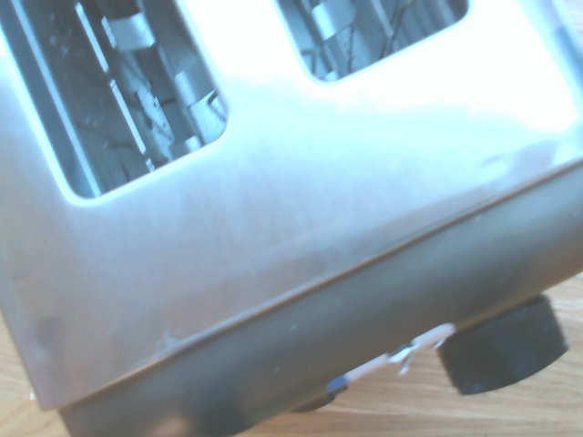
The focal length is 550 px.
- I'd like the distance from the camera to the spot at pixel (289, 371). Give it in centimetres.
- Somewhere near 11.5 cm.
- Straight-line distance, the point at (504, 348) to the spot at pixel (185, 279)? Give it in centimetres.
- The distance is about 9.1 cm.
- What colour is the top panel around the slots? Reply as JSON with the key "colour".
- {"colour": "silver"}
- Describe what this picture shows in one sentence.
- A blurry close-up, seen from above, of a silver metal toaster with two slots and a dark lever, resting on a wooden surface.
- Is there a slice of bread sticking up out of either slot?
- No, there isn't.
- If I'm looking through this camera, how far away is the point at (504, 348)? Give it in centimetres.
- The point at (504, 348) sits about 15.1 cm away.
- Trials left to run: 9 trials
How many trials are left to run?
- There are 9 trials left to run.
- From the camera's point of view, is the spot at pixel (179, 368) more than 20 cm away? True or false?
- false
